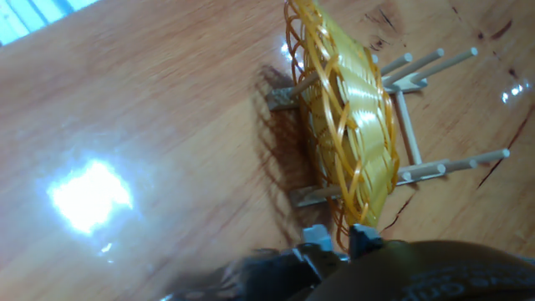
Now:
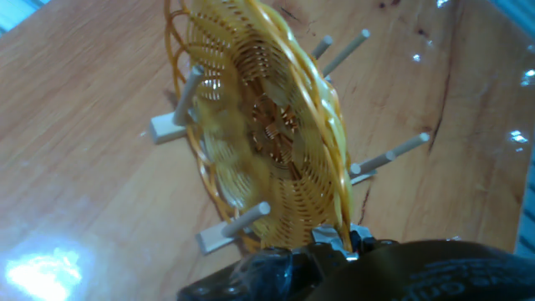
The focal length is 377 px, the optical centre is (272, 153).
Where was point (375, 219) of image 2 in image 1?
[405, 228]
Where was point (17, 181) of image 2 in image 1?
[127, 97]
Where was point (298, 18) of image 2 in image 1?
[394, 27]
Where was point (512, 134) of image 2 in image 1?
out of view
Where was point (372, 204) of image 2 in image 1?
[407, 214]
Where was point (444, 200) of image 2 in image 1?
[478, 234]
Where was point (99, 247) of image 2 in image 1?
[172, 168]
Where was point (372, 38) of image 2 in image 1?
[460, 63]
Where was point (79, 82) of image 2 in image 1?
[194, 32]
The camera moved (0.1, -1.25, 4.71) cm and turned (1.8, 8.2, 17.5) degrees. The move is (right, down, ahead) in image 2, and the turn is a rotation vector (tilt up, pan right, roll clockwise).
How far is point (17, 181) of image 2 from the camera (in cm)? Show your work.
In image 1: (127, 97)
Lens distortion: small
Corrected for the turn = (127, 97) rotated by (-1.8, -8.2, -17.5) degrees = (53, 163)
Parallax in x = 53 - 17 = 36 px
Pixels from centre = 53 - 272 = -219 px
Depth = (focal length × move right - pixels from centre × move ahead) / parallax = (377 × 0.1 - (-219) × 4.71) / 36 = (37.7 - (-1031.49)) / 36 = 1069.19 / 36 = 29.7 cm
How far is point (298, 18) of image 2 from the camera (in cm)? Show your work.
In image 1: (394, 27)
Lens distortion: small
Corrected for the turn = (394, 27) rotated by (-1.8, -8.2, -17.5) degrees = (297, 22)
Parallax in y = 22 - 18 = 4 px, too small to triangulate
Depth ≈ 47.9 cm
